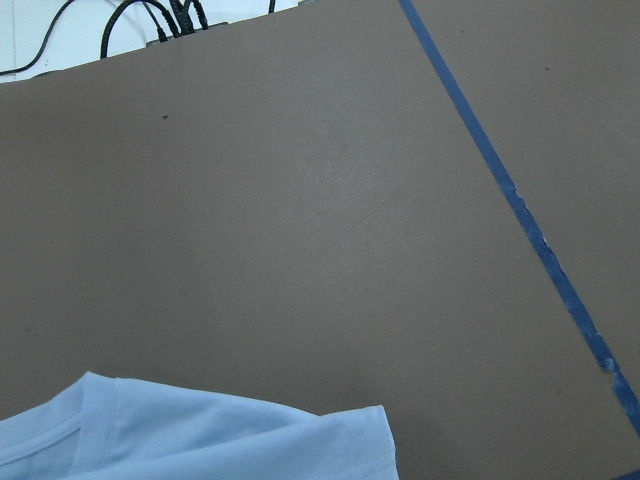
Prompt: How much larger is the depth of the point at column 387, row 41 than that of the point at column 102, row 296? Use metres. A rough figure will do.
Response: 0.08 meters.

Prompt: please estimate depth for the point at column 461, row 267
Use metres. A rough figure will do.
Response: 0.29 meters.

Prompt: Distance of the point at column 569, row 337 from camera < 0.36 meters?
Response: Yes.

Prompt: Which one is more distant from the lens: the point at column 46, row 392 or the point at column 205, row 42?
Response: The point at column 205, row 42.

Prompt: Let me check the distance from the point at column 569, row 337 to the point at column 102, row 296. Use metres. A rough figure will do.
Response: 0.29 meters.

Prompt: What's the 3D distance the point at column 387, row 41 to the point at column 46, row 392? Use metres. A rough figure will do.
Response: 0.35 meters.

Prompt: depth of the point at column 332, row 355
Use metres. A rough figure will do.
Response: 0.27 meters.

